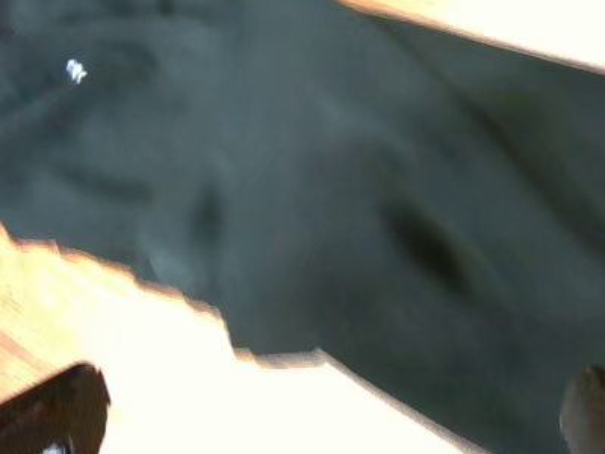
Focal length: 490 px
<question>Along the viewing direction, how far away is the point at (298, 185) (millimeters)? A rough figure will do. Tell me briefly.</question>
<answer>It's about 219 millimetres away.</answer>
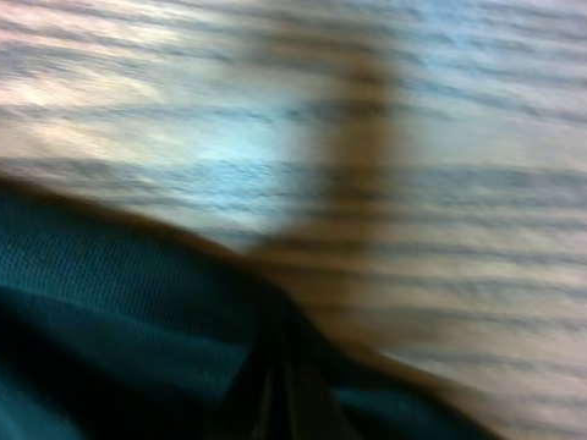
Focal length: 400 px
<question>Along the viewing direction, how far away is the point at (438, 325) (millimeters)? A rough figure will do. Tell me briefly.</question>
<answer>It's about 96 millimetres away.</answer>
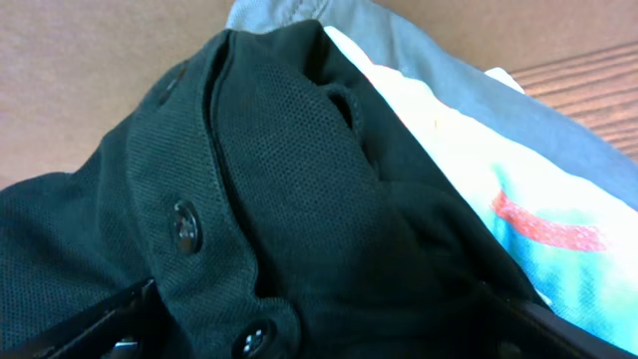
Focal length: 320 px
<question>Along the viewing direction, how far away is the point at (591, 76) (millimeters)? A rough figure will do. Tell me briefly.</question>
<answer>It's about 216 millimetres away.</answer>
